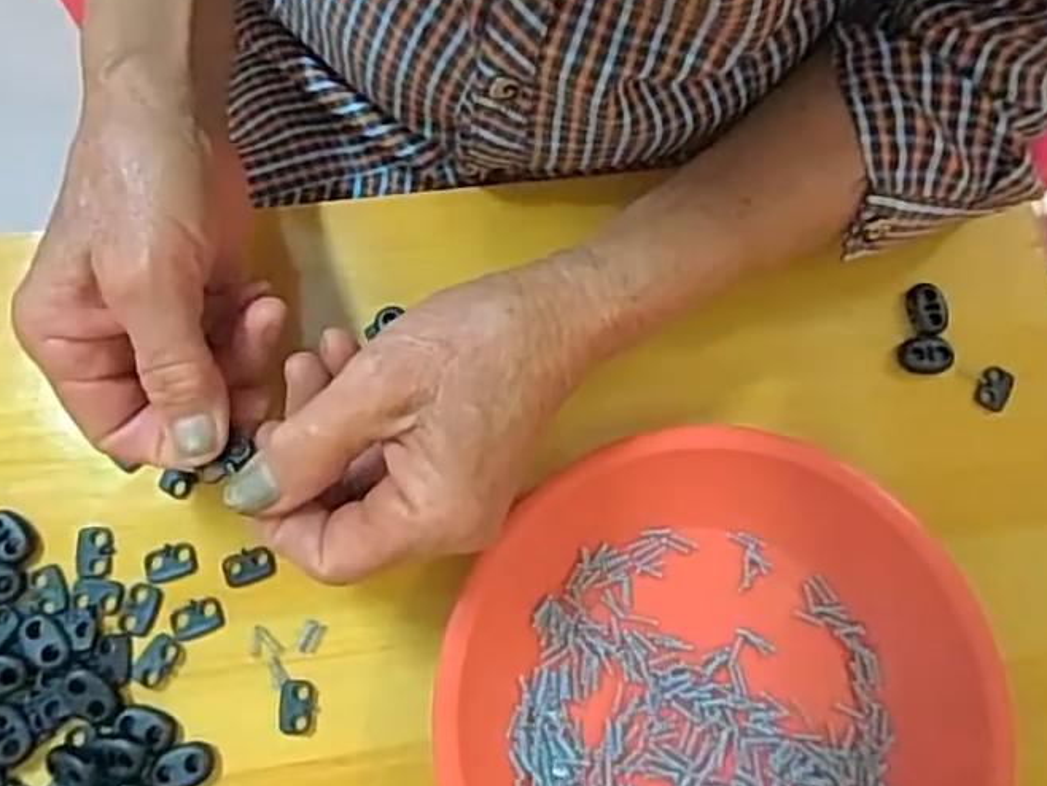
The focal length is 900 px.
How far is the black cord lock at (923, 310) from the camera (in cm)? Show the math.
Opposite edges: (925, 282), (925, 337)
Physical size ≈ 2.3 cm
Size in pixels = 337 − 282 = 55 px
Distance from the camera = focal length × physical size / size in pixels = 900 × 2.3 / 55 = 37.6 cm
